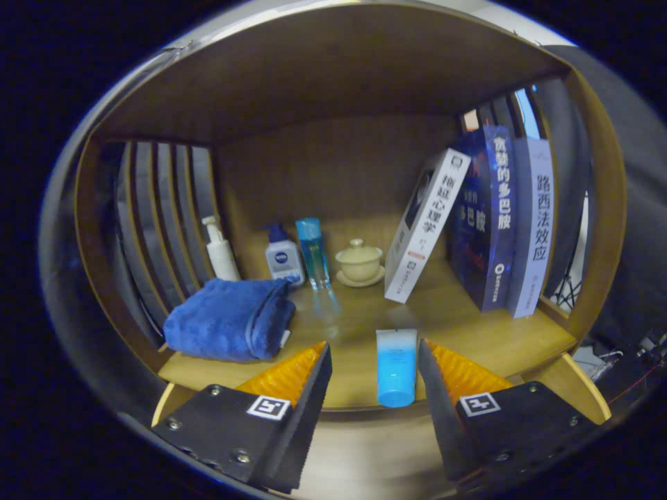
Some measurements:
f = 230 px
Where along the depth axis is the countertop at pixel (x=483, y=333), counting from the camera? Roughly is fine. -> In camera coordinates, the countertop at pixel (x=483, y=333) has a depth of 20 cm.
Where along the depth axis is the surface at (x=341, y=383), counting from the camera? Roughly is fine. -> In camera coordinates, the surface at (x=341, y=383) has a depth of 19 cm.
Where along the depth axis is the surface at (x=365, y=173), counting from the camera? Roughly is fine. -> In camera coordinates, the surface at (x=365, y=173) has a depth of 43 cm.
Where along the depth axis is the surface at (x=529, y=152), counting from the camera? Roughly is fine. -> In camera coordinates, the surface at (x=529, y=152) has a depth of 14 cm.
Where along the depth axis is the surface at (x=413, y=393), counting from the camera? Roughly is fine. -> In camera coordinates, the surface at (x=413, y=393) has a depth of 13 cm.
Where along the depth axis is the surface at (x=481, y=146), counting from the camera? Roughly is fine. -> In camera coordinates, the surface at (x=481, y=146) has a depth of 19 cm.
